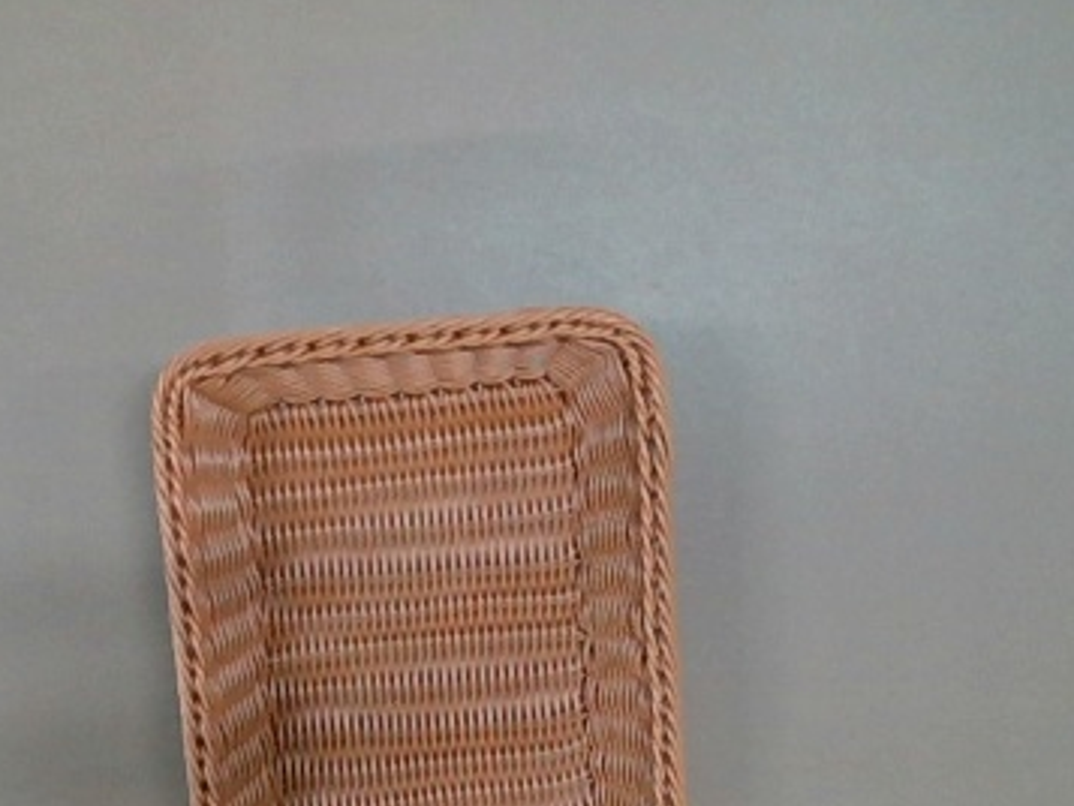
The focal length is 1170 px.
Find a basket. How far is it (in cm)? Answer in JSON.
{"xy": [416, 518], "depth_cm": 60.9}
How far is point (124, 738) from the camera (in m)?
0.63
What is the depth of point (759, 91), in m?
0.58
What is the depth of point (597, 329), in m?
0.54
